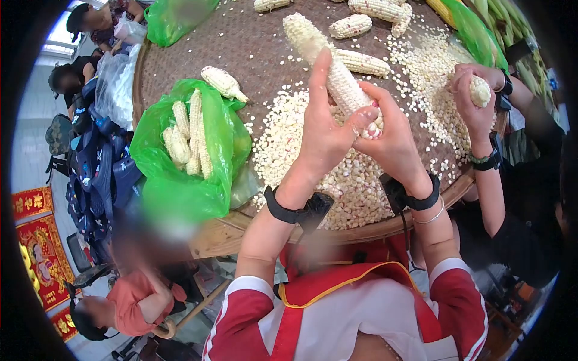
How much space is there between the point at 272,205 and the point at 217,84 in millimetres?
307

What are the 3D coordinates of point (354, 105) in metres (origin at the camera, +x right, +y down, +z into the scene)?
(0.067, -0.079, 0.183)

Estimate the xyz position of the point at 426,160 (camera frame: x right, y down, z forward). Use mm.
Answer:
(285, -36, 320)

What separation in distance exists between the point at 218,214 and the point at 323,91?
0.259m

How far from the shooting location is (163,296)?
1.761 feet

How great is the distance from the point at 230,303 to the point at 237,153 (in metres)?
0.279

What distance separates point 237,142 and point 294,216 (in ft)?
0.633

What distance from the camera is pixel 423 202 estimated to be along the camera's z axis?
0.204 metres

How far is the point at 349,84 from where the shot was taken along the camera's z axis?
17.3 centimetres

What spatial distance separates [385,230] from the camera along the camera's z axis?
31.5 centimetres

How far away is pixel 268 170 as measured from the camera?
39.1cm

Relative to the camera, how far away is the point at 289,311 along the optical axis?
0.198 m

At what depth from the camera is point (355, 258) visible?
335mm

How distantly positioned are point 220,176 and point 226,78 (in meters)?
0.228

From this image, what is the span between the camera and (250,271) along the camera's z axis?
26.6 centimetres

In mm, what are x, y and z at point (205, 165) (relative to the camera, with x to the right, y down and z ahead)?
(-182, -26, 350)

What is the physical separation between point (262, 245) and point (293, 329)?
0.453 ft

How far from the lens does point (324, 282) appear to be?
25.0 cm
